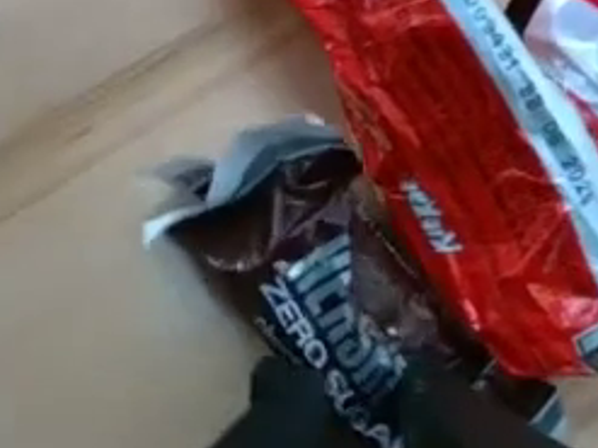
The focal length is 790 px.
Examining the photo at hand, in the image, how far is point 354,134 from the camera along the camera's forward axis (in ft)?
0.355

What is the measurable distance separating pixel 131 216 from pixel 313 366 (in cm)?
3.1

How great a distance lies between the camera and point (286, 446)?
0.077m

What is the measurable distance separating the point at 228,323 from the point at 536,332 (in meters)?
0.041

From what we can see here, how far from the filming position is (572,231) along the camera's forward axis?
4.09 inches

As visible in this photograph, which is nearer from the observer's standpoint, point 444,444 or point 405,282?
point 444,444

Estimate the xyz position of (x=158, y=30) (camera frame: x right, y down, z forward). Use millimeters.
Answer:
(-19, -26, 107)

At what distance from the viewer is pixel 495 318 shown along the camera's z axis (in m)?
0.105

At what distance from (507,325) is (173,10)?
0.062 meters

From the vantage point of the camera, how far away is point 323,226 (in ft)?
0.339

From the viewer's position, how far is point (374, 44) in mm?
104

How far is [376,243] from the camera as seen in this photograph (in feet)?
0.348

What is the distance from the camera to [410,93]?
0.103 meters

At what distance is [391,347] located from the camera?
10.5 centimetres

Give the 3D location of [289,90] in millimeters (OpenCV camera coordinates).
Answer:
(-1, -19, 112)

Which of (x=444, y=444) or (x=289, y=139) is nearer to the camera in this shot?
(x=444, y=444)

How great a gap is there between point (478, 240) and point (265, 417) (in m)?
0.039

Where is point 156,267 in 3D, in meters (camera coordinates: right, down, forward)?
(-0.019, 0.006, 0.105)

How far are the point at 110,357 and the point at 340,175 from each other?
0.039 m

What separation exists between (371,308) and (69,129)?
4.6 centimetres

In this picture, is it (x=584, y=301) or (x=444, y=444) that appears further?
(x=584, y=301)
